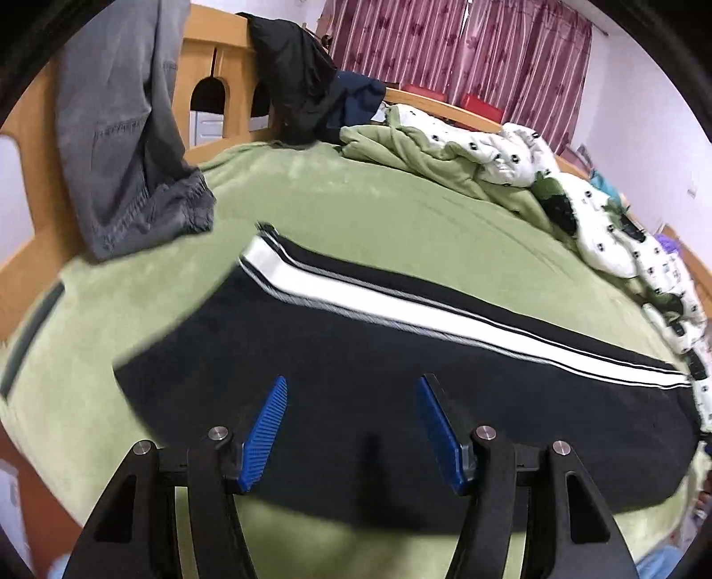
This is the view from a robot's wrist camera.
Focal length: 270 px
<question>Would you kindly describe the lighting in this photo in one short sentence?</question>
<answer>The scene is evenly and brightly lit.</answer>
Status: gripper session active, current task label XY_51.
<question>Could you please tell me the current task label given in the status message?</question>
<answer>XY_51</answer>
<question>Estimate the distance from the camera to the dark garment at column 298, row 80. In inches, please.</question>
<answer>approximately 20.9 inches</answer>
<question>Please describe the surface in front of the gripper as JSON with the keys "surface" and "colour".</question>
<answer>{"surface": "bed", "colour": "green"}</answer>
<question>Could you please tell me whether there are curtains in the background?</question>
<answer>Yes, there are.</answer>
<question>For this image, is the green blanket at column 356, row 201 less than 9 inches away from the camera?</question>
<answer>no</answer>
